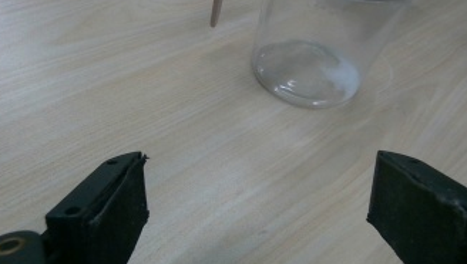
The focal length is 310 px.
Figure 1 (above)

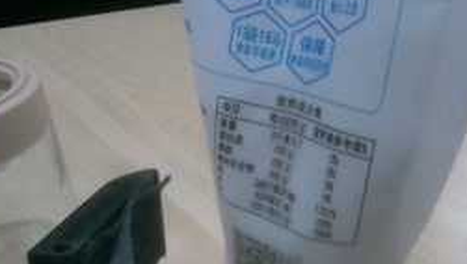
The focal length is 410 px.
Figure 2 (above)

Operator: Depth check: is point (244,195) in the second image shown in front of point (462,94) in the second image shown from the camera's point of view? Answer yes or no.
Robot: No
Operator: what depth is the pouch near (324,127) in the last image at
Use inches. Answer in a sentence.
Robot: I'd say 3.3 inches.
